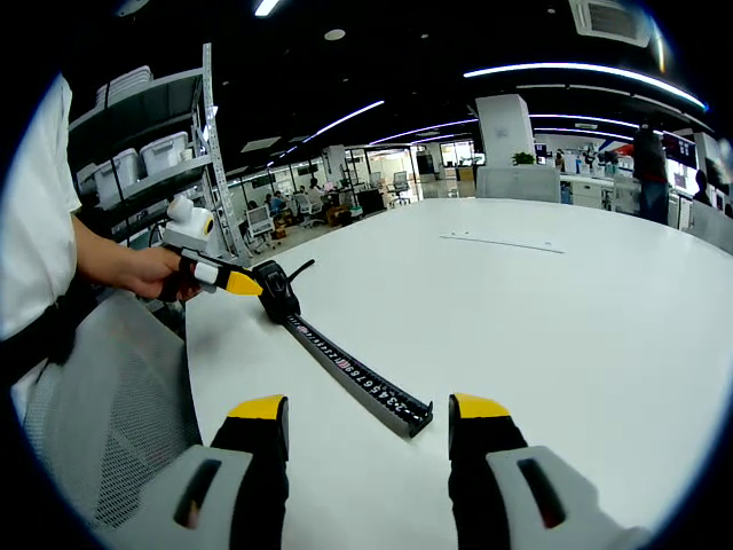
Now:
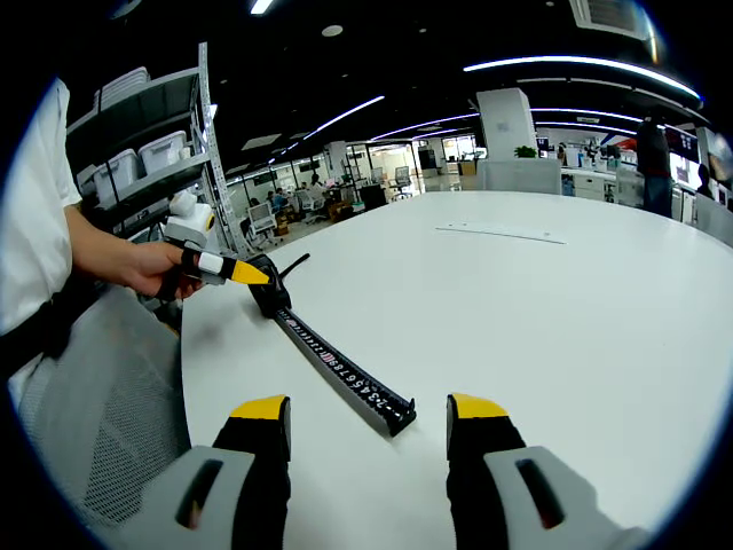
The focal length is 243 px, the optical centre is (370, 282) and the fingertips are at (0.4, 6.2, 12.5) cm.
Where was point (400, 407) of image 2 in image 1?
[419, 410]
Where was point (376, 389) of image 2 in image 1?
[393, 393]
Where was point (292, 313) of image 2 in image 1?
[302, 319]
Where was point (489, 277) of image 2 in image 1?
[493, 286]
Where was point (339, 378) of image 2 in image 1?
[357, 384]
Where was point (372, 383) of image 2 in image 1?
[390, 388]
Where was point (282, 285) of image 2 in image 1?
[291, 292]
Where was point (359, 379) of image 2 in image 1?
[376, 385]
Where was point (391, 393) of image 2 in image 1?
[408, 397]
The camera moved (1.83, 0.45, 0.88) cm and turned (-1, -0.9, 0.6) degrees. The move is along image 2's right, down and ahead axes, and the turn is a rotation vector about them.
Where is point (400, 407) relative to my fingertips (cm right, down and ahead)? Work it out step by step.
Match in image 1: (419, 410)
Lens distortion: too large to triangulate
Estimated depth ≈ 15.0 cm
Right of the camera ≈ 2.1 cm
Down from the camera ≈ 8.5 cm
From the fingertips = (right, down, depth) - fingertips = (2.1, 8.5, 15.0) - (0.4, 6.2, 12.5) = (1.7, 2.3, 2.5) cm
Is that point where the fingertips would close? no
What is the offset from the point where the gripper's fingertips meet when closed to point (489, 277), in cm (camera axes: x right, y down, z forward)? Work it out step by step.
Match in image 1: (493, 286)
Lens distortion: small
Corrected for the turn = (493, 286) rotated by (1, 0.9, -0.6) degrees = (498, 280)
Disparity in x = 498 - 489 = 9 px, too small to triangulate
Estimated depth ≈ 30.1 cm
Right of the camera ≈ 16.2 cm
Down from the camera ≈ -0.7 cm
From the fingertips = (right, down, depth) - fingertips = (16.2, -0.7, 30.1) - (0.4, 6.2, 12.5) = (15.8, -6.9, 17.6) cm
Is that point where the fingertips would close? no
